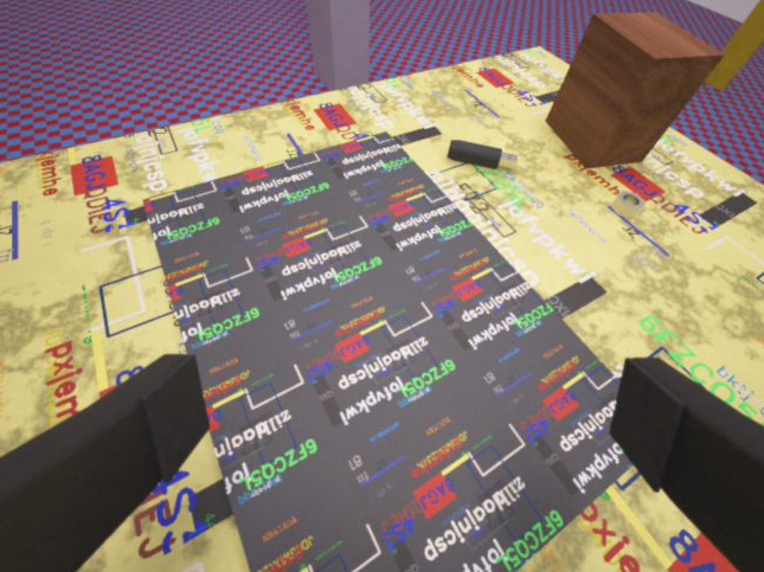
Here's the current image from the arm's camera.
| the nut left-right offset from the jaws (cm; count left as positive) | -15.2 |
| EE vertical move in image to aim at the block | up |
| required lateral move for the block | right |
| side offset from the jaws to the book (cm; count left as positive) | +1.1 |
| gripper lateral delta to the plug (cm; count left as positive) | -5.1 |
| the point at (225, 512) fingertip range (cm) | 9.2 |
